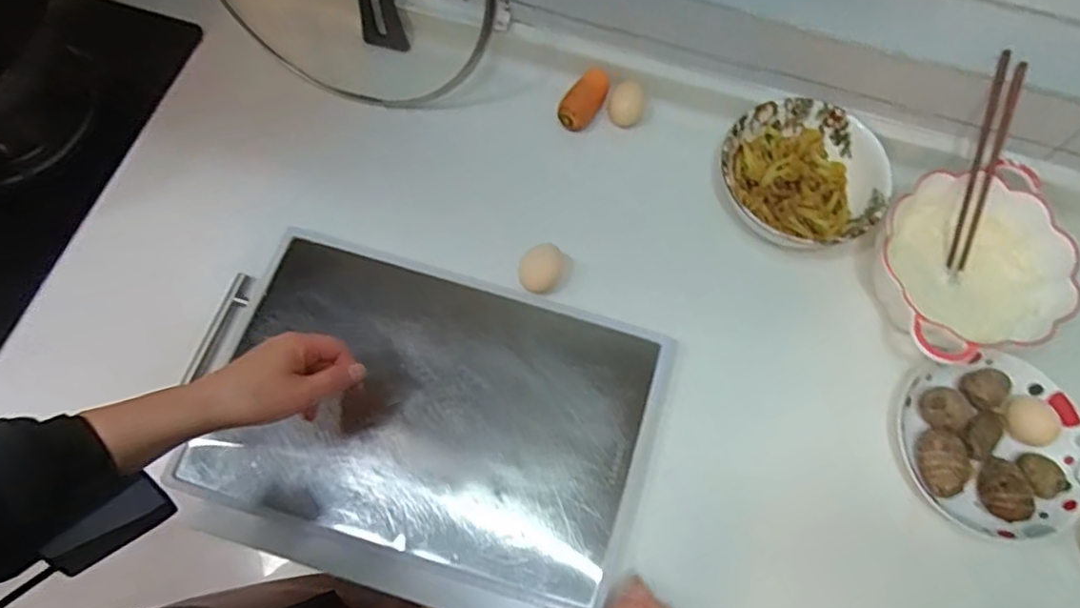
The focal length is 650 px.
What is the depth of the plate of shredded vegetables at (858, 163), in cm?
70.7
